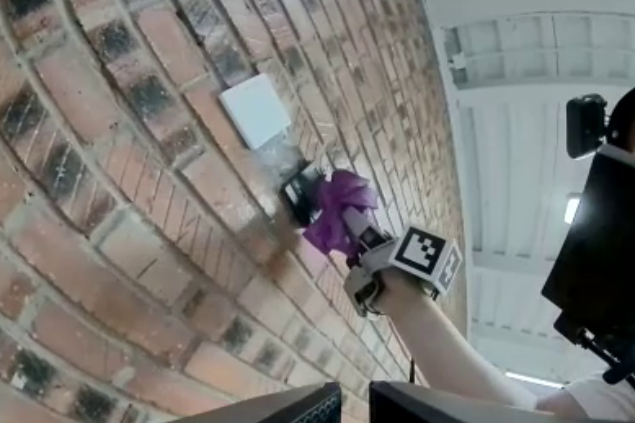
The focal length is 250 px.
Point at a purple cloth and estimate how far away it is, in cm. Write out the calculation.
Pixel: (346, 190)
Edge pixels: (323, 253), (356, 175)
Span in pixels = sqrt((356 - 323)^2 + (253 - 175)^2) = 85 px
Real span: about 14.4 cm
Distance = focal length * real span / span in pixels = 250 * 14.4 / 85 = 42.4 cm
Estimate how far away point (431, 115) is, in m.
0.896
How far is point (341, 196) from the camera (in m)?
0.409
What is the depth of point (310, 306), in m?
0.469
